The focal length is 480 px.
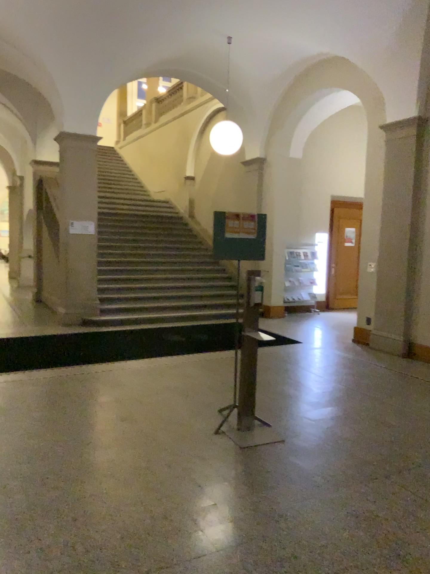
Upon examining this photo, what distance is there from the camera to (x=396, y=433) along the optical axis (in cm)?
398

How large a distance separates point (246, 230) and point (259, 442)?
1.70 meters

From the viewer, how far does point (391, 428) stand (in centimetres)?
407

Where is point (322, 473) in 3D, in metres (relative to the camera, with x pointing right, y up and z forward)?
(0.74, -1.31, 3.26)

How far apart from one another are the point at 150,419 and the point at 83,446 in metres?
0.72

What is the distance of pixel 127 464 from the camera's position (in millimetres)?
3303

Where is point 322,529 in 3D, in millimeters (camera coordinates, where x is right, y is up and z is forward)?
(598, -1369, 2637)

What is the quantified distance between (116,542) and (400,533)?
1.53 metres

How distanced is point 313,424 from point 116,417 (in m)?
1.71

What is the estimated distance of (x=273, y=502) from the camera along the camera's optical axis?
289 centimetres

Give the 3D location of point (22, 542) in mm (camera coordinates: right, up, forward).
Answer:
(-982, -1340, 2449)

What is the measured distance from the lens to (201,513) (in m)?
2.76

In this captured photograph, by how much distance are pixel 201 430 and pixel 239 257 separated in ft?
4.81

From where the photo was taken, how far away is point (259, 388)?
16.3 ft

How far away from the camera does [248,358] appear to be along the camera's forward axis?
3.85m

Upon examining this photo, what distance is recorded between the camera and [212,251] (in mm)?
4055

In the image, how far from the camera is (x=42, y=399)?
4551 mm
